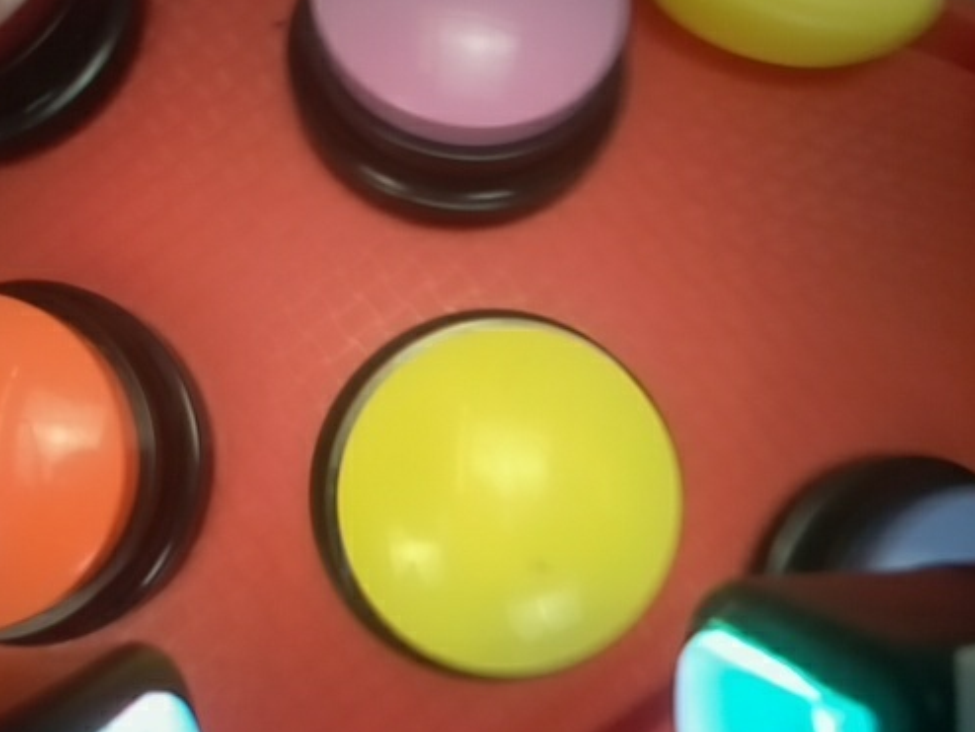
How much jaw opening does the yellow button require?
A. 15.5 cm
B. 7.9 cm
B

